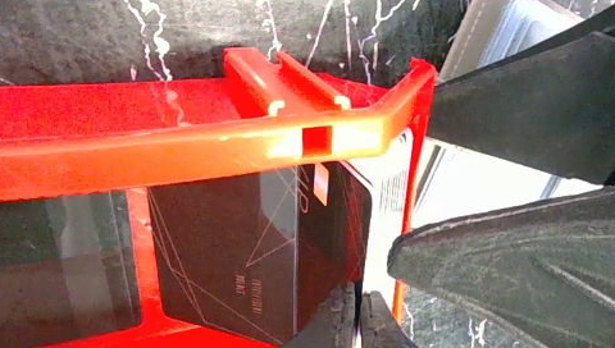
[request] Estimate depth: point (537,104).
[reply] 0.179 meters
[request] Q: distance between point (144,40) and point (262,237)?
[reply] 0.069 meters
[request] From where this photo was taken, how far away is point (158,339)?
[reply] 0.209 meters
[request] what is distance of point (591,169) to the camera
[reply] 0.190 meters
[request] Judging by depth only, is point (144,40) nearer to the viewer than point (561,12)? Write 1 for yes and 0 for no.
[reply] 1
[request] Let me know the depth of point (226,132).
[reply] 0.113 meters
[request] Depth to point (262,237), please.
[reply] 0.174 meters
